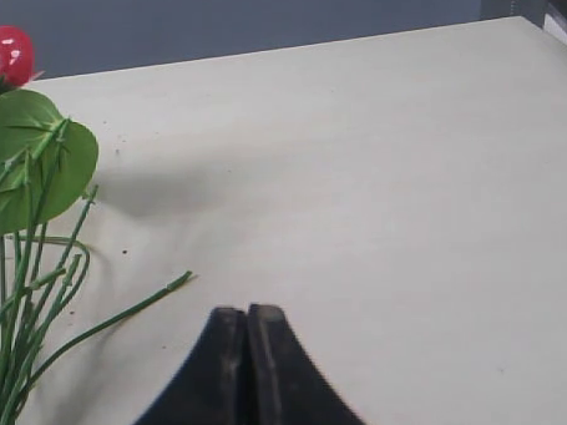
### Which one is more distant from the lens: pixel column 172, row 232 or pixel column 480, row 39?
Pixel column 480, row 39 is the farther one.

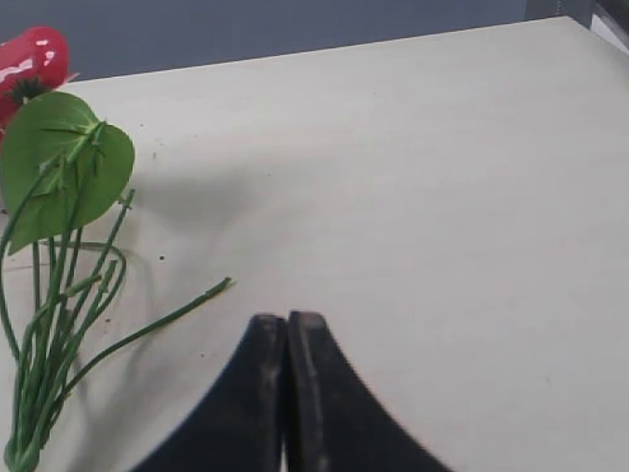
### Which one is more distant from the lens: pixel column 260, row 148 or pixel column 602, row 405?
Pixel column 260, row 148 is the farther one.

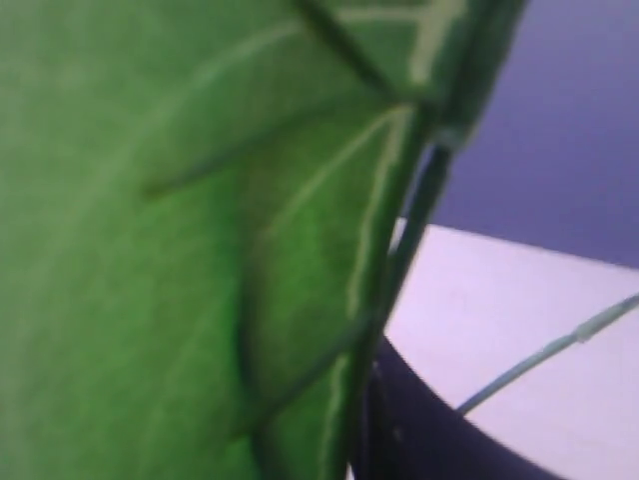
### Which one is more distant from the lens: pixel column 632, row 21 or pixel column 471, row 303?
Pixel column 632, row 21 is the farther one.

